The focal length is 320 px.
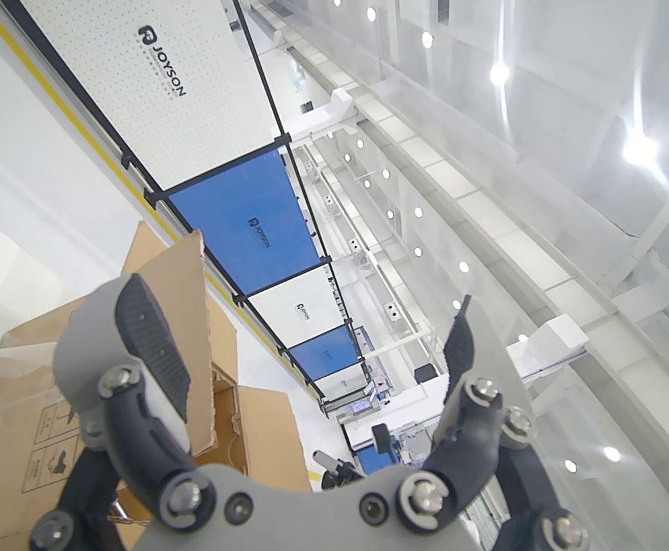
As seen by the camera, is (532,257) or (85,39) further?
(532,257)

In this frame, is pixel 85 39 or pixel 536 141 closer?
pixel 85 39

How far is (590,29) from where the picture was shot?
5.465 metres

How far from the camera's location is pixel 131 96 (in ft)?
6.164

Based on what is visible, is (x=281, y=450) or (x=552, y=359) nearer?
(x=281, y=450)

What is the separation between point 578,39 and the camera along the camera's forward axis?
576.5 centimetres

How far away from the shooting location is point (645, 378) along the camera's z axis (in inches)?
265.16

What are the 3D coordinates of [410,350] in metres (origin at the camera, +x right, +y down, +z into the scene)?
(2.266, 2.250, 9.778)

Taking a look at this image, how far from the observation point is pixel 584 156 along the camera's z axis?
7.090 meters

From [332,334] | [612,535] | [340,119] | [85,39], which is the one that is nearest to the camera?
[85,39]

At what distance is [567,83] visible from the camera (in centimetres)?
645.1

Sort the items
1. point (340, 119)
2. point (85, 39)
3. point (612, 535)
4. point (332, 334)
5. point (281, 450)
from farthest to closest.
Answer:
point (340, 119) → point (612, 535) → point (332, 334) → point (85, 39) → point (281, 450)

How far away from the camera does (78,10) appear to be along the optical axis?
4.913ft

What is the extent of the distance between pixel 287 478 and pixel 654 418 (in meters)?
9.033

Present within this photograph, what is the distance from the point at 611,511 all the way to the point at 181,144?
11.311 meters

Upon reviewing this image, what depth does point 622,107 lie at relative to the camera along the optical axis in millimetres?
5793

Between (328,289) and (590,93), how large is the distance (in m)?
6.503

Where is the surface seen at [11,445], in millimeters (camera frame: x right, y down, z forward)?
(-274, 145, 232)

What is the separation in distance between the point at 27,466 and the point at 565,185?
984.1cm

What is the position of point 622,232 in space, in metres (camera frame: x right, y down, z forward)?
(6.348, -0.946, 7.234)

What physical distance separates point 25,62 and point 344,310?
388.5 cm

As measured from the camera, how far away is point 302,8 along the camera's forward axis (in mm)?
11896

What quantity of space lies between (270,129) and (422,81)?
9502 millimetres
